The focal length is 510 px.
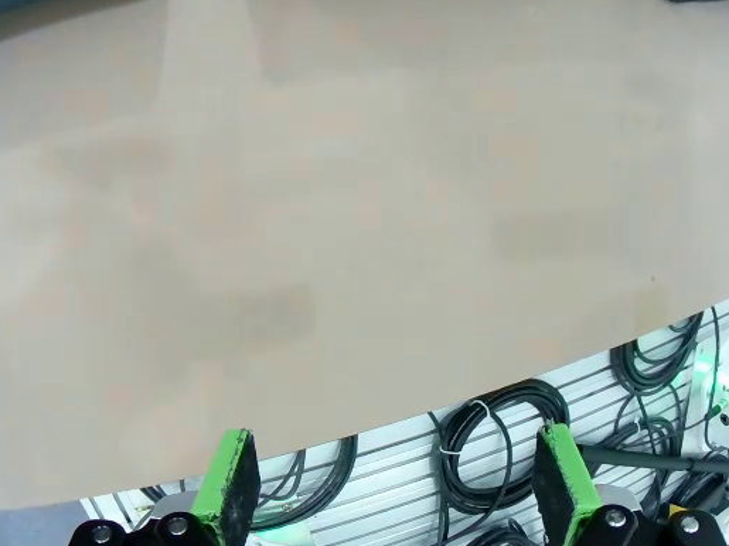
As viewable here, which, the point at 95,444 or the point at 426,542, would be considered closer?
the point at 95,444

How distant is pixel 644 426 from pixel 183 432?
2.067 ft

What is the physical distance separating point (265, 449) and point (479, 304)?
18.3 cm

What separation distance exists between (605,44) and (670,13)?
9.4 cm

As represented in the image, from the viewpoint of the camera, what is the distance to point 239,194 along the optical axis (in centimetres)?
29.8

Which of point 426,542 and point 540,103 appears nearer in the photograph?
point 540,103

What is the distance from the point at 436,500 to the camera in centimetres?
57.3

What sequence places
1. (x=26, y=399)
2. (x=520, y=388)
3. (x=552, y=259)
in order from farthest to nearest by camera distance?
(x=520, y=388), (x=552, y=259), (x=26, y=399)

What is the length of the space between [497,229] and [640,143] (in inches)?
6.04

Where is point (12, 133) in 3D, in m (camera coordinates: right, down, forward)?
(-0.212, -0.086, 0.249)

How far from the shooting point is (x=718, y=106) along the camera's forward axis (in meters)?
0.384

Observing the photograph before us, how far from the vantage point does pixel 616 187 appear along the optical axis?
0.369 meters

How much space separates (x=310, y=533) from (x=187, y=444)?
0.285m

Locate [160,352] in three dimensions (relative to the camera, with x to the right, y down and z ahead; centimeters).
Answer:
(-13.0, 5.0, 30.6)

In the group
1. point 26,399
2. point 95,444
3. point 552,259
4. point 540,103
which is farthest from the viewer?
point 552,259

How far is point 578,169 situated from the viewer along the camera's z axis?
356 millimetres

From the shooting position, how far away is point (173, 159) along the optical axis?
0.282 meters

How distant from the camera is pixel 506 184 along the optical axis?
343 mm

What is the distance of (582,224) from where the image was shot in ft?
1.207

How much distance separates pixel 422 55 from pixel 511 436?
45.8 centimetres

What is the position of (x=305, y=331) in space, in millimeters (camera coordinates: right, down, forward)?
(-39, 38, 329)

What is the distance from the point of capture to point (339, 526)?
54.5cm

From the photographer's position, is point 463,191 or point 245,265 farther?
point 463,191
